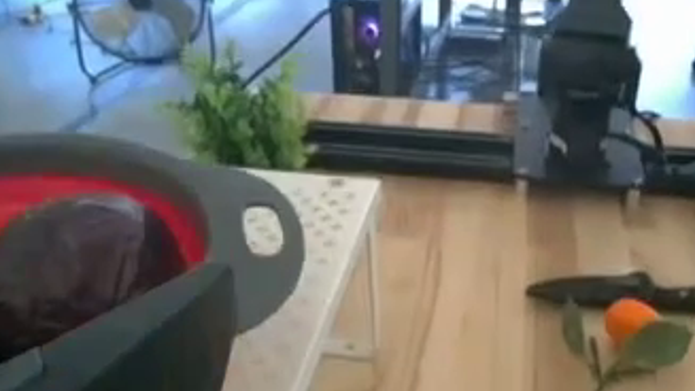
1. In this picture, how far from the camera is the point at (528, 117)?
Close to 73.6cm.
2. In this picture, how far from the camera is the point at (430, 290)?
Close to 54.1cm.
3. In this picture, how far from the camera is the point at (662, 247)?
Close to 56.8cm.
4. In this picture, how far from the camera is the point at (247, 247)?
Close to 22.9cm.
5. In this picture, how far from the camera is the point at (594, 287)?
Close to 51.2cm.
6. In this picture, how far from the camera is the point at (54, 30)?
Close to 372.1cm.
